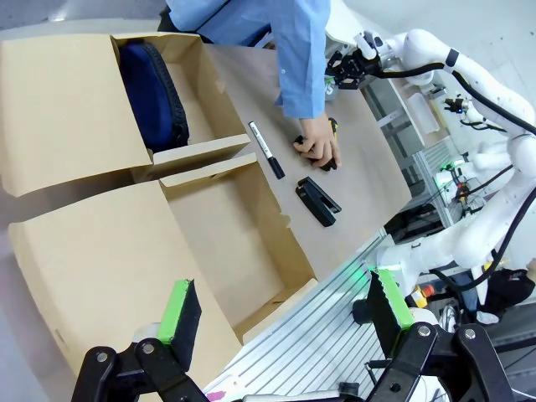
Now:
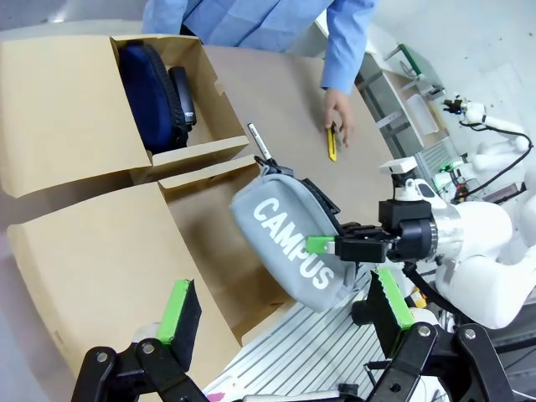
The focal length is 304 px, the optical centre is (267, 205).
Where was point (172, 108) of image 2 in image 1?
[172, 106]
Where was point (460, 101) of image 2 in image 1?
[461, 100]
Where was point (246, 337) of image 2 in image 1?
[247, 336]
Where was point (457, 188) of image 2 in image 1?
[458, 186]
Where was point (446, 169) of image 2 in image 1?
[447, 168]
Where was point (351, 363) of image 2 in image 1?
[351, 362]
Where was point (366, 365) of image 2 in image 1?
[367, 364]
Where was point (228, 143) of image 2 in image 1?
[229, 141]
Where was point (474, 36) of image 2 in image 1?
[475, 35]
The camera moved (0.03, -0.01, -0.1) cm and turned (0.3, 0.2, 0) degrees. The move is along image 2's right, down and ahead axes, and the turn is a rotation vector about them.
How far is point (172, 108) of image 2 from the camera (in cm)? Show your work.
Same point in image 1: (172, 106)
Lens distortion: too large to triangulate
Depth: about 41.7 cm
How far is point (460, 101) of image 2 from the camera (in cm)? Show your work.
Same point in image 1: (461, 100)
Lens distortion: too large to triangulate
Depth: about 163.8 cm
